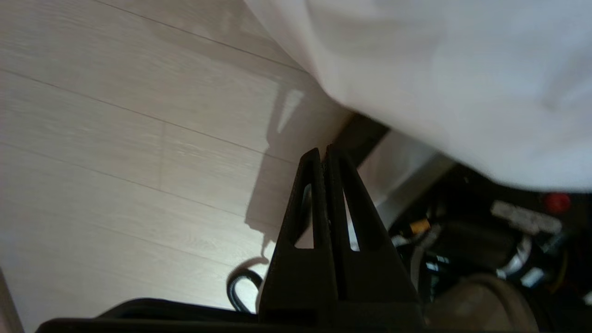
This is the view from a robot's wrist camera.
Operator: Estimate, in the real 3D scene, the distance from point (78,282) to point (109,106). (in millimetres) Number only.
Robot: 704
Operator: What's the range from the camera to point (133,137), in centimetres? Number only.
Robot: 68.8
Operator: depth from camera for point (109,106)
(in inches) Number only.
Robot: 25.6
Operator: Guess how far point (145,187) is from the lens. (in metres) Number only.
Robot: 0.762
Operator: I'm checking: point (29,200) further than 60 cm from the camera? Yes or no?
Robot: Yes.
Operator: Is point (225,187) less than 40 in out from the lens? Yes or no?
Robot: Yes.
